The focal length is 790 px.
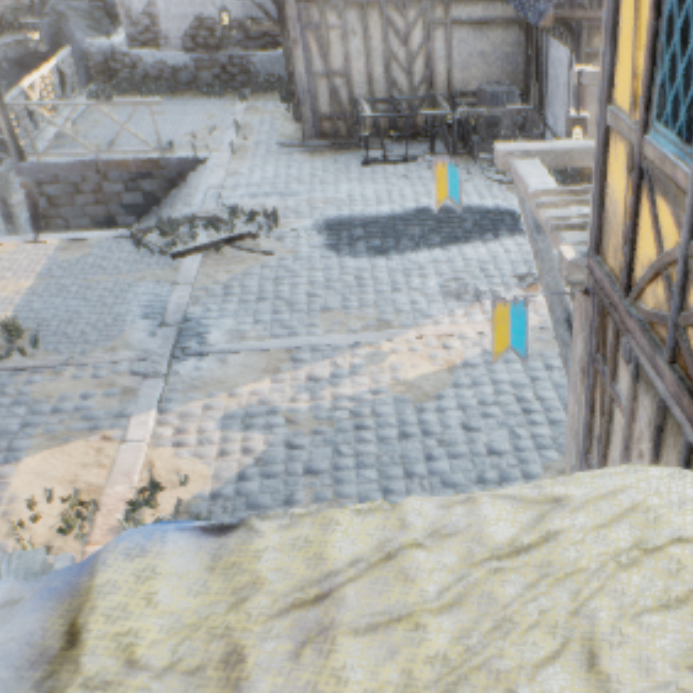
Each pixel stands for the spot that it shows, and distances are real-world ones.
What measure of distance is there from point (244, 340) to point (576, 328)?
6318 millimetres

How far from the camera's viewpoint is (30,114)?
33.7 metres

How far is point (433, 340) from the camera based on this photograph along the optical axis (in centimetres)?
1105

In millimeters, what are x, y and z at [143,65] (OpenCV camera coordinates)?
(-5202, -7477, 25598)

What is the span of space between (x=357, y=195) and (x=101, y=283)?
5.36m

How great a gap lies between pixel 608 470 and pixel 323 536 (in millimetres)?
1210

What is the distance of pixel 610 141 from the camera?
15.9 ft

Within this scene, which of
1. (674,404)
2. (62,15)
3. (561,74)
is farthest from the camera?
(62,15)

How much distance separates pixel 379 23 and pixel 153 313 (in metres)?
9.68

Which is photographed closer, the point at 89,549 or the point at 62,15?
the point at 89,549

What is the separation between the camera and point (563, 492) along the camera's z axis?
306cm

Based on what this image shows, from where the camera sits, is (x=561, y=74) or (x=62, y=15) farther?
(x=62, y=15)

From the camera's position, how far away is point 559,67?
16.7 metres

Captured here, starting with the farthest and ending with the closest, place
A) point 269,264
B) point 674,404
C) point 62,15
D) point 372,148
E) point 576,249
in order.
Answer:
point 62,15
point 372,148
point 269,264
point 576,249
point 674,404

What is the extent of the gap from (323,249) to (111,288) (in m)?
3.34

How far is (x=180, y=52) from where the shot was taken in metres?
25.4

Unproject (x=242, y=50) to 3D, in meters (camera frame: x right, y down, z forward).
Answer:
(-2.54, -8.04, 25.37)

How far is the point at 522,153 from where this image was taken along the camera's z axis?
26.6ft

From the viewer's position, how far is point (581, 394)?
19.6 ft

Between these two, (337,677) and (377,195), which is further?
(377,195)

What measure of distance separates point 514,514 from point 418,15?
1756 cm

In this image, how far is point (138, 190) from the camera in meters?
20.1

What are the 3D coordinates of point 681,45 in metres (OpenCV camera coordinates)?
(1.56, -1.37, 3.69)
